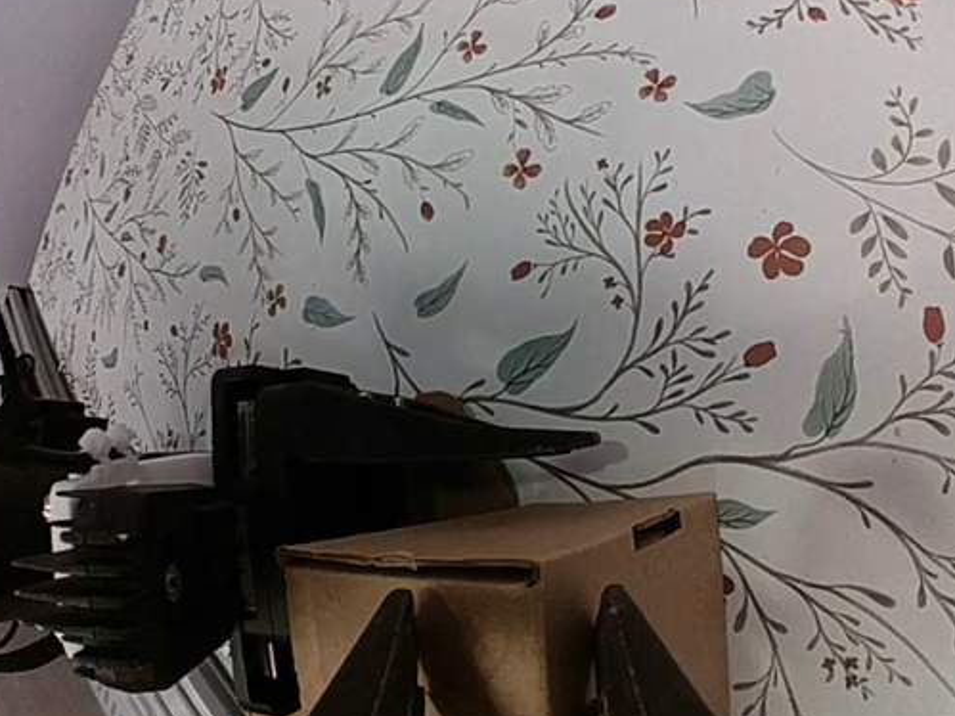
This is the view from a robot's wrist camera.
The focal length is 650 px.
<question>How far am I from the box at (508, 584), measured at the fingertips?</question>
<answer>1.2 centimetres</answer>
